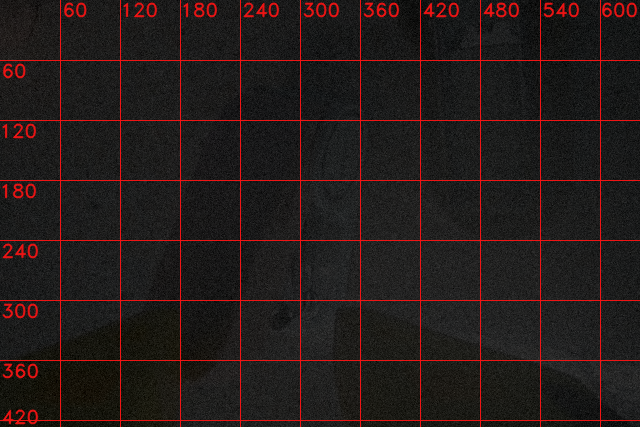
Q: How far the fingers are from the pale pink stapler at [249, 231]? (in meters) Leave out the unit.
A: 0.019
